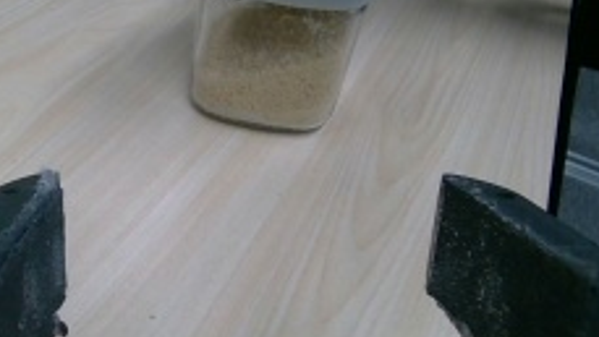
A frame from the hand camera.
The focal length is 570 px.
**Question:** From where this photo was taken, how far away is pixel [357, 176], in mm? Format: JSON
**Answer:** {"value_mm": 268}

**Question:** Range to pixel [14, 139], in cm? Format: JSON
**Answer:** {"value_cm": 23.4}

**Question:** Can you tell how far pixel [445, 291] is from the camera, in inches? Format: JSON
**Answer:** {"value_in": 4.0}

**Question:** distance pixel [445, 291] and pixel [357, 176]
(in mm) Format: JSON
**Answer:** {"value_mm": 167}

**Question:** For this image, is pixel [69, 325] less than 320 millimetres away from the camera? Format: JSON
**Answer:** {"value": true}

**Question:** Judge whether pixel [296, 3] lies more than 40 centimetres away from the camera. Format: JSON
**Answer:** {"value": false}

